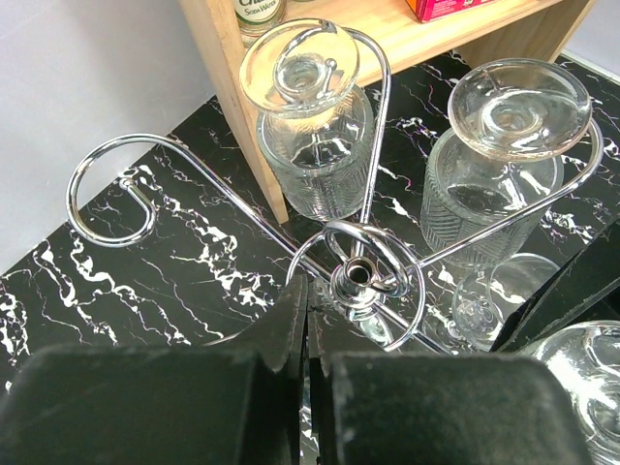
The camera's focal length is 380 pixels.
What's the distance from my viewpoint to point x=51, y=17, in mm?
Around 365 mm.
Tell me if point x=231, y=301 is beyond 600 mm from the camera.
nope
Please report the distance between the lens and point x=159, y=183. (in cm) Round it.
55 cm or so.
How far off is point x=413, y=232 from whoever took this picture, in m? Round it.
Its depth is about 0.50 m.
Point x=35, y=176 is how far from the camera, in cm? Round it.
Close to 46 cm.
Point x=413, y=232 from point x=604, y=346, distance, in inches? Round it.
The distance is about 15 in.
